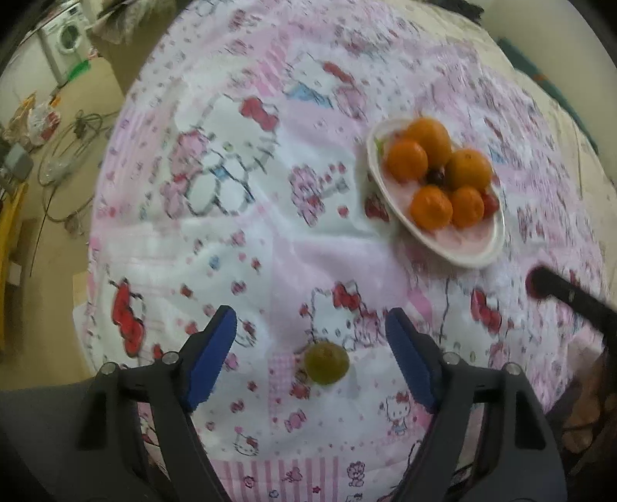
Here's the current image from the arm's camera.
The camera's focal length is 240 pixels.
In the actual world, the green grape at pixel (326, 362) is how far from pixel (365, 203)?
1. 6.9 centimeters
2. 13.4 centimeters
2
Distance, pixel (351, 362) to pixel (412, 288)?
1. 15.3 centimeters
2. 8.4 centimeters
2
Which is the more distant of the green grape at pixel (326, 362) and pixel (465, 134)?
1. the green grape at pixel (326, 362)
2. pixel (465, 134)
2
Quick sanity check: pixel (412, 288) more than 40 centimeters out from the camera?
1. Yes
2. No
2
